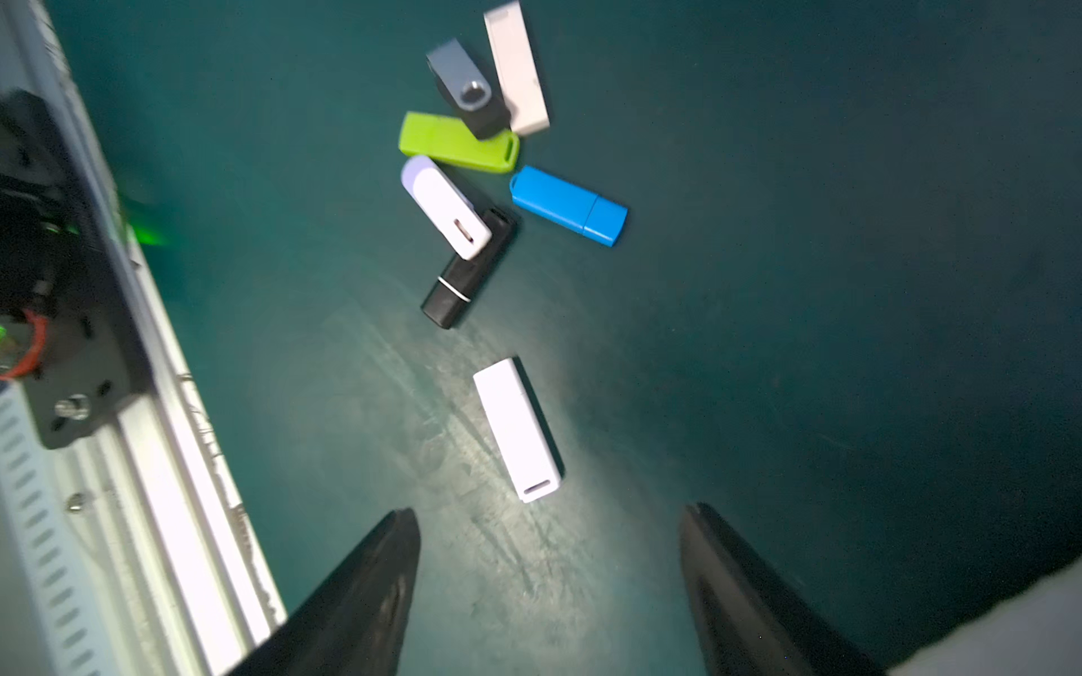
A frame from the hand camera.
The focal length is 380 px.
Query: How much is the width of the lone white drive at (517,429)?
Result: 2.0 cm
